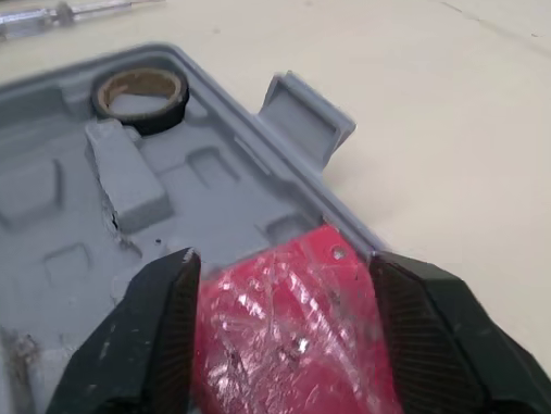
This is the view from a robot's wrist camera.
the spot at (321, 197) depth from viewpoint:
14.1 cm
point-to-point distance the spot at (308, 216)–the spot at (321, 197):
0.8 cm
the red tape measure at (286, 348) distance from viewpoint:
10.2 cm
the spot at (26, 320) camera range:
11.7 cm
